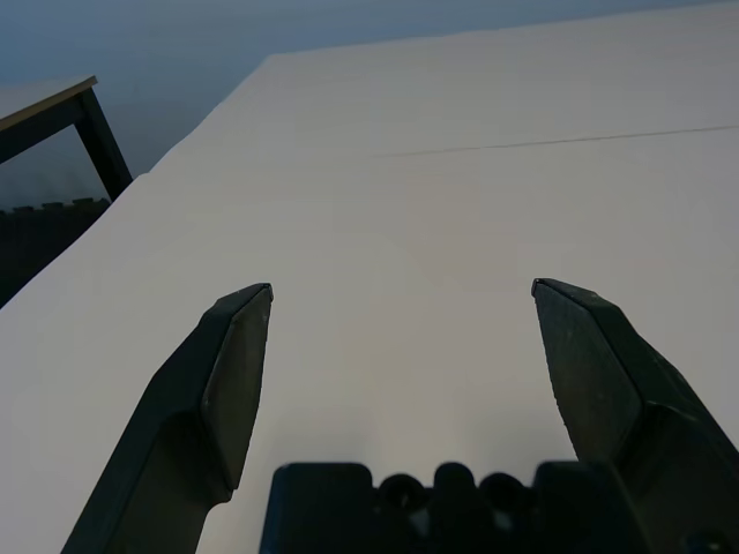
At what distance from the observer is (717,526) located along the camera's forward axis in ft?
0.22

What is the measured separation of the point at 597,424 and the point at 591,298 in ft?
0.10

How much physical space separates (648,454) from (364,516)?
0.179ft

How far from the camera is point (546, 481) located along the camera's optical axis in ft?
0.20

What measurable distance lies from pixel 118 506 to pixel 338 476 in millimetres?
30

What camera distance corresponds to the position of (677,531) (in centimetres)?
7.5

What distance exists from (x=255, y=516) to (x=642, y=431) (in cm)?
13.3

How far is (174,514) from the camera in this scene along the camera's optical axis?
3.01 inches

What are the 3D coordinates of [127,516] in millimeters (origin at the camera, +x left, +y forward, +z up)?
(33, 62, -33)

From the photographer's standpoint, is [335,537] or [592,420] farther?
[592,420]

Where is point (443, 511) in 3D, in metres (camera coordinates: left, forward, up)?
(-0.010, 0.061, -0.031)

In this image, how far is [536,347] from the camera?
0.21m

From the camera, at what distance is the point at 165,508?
7.4 cm

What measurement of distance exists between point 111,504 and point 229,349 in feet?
0.12

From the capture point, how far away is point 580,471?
6.2 centimetres

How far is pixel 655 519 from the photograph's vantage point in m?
0.08

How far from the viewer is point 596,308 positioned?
0.10m

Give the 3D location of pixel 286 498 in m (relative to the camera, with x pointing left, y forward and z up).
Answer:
(0.011, 0.063, -0.030)

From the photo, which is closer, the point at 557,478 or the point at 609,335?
the point at 557,478
